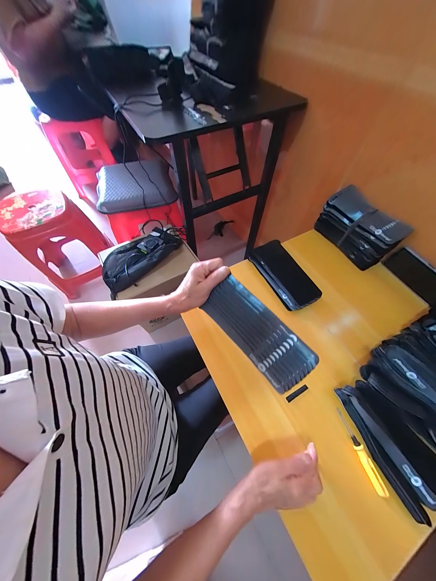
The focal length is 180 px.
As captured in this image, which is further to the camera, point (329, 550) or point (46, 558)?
point (329, 550)

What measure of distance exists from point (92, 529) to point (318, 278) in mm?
578

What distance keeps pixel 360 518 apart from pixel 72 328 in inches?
21.58

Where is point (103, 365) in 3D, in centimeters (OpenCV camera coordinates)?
(-15.9, 10.5, 25.6)

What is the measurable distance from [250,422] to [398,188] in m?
0.749

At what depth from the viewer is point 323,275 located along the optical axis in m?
0.519

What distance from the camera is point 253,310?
294 mm

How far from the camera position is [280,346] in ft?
0.872

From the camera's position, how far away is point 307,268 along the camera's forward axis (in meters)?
0.521

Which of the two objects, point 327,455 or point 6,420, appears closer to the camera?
point 6,420

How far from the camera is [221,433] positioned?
2.459 ft

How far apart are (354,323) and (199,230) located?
1175 millimetres

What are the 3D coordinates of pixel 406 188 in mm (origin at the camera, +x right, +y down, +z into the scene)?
(544, -296, 529)

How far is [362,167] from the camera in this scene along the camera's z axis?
1.793 feet

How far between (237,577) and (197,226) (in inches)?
65.13

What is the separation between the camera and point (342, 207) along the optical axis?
53.0 centimetres

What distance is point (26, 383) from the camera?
14.1 cm

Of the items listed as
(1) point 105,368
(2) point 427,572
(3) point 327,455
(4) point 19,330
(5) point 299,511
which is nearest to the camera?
(4) point 19,330

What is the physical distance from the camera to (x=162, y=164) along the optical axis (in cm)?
85.2

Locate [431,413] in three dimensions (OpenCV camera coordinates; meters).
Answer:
(0.356, 0.205, 0.306)

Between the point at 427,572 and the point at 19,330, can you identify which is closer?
the point at 19,330

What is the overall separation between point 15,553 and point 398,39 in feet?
2.922

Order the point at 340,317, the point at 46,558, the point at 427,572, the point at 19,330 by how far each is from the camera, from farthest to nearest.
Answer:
the point at 427,572, the point at 340,317, the point at 19,330, the point at 46,558
